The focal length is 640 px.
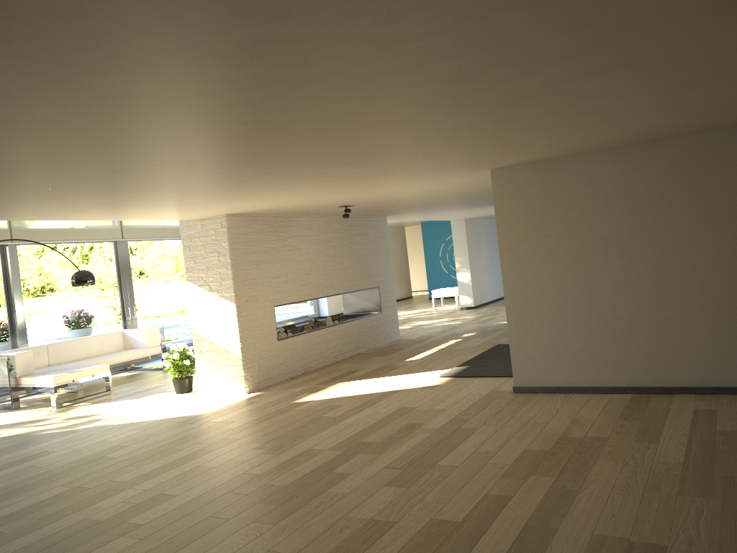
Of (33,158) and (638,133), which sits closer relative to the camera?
(33,158)

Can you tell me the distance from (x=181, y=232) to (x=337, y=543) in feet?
16.3

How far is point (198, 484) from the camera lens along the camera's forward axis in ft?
13.2

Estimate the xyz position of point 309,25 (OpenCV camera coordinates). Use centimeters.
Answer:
(-16, -68, 178)

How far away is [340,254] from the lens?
28.8ft

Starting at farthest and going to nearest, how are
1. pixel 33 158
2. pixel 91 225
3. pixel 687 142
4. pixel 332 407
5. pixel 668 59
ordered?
pixel 91 225, pixel 332 407, pixel 687 142, pixel 33 158, pixel 668 59

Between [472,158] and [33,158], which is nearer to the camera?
[33,158]

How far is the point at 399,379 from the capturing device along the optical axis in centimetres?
677

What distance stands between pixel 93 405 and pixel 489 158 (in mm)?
5263

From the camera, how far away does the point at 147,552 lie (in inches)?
122

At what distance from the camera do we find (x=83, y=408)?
712 centimetres

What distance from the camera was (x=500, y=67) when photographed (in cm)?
241

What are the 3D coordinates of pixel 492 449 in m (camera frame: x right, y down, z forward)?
(0.79, 1.15, 4.06)

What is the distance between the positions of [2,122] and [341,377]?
5.28m

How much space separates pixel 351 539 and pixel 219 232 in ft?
14.9

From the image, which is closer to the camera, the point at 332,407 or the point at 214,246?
the point at 332,407

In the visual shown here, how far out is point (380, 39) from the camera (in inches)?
77.3

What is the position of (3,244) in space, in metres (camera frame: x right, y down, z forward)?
(-5.04, -0.33, 8.82)

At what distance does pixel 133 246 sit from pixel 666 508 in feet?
31.6

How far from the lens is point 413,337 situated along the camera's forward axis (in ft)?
33.2

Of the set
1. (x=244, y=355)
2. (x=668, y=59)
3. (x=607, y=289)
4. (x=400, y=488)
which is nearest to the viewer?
(x=668, y=59)

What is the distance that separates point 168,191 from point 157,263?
695 centimetres

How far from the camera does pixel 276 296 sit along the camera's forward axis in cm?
749
